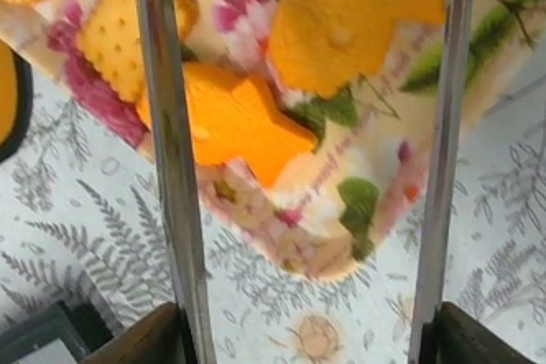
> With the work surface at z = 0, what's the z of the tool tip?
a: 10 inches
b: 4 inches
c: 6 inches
b
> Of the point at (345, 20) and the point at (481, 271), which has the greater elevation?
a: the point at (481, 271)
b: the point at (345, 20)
b
